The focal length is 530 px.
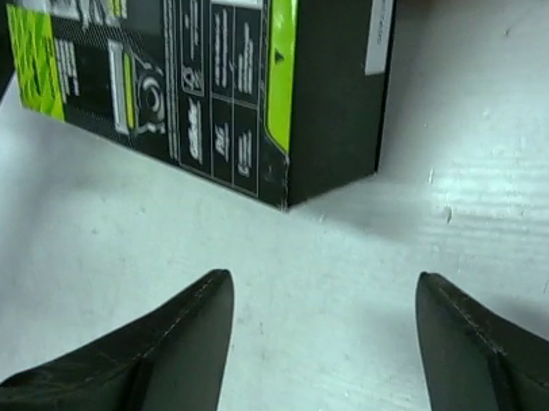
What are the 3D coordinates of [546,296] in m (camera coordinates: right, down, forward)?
(0.089, 0.030, 0.165)

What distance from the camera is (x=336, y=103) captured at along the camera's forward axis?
0.579 feet

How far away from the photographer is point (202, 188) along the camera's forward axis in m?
0.268

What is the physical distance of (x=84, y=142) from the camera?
33.4cm

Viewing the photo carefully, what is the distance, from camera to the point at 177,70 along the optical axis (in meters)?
0.196

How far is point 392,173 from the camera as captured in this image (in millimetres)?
205

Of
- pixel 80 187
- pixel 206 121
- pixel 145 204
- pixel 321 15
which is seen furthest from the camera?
pixel 80 187

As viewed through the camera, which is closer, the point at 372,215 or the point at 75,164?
the point at 372,215

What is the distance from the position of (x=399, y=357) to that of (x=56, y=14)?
0.683ft

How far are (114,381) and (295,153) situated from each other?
0.108 metres

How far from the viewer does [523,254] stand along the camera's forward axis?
0.563ft

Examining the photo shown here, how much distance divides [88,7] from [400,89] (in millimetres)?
132

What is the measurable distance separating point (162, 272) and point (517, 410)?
229mm

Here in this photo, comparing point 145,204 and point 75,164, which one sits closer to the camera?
point 145,204

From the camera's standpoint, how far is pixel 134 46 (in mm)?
211

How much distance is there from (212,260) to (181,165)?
0.211 ft

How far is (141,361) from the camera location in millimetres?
84

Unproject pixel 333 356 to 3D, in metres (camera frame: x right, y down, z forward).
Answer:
(0.024, 0.060, 0.212)

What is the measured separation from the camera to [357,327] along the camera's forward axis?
0.206 m

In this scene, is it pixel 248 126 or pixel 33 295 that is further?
pixel 33 295

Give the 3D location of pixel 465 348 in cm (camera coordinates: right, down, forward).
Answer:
(3.4, 2.5, 9.1)

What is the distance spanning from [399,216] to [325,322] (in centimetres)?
5.3

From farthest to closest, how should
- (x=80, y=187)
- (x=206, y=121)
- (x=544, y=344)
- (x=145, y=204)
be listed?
(x=80, y=187) > (x=145, y=204) > (x=206, y=121) > (x=544, y=344)
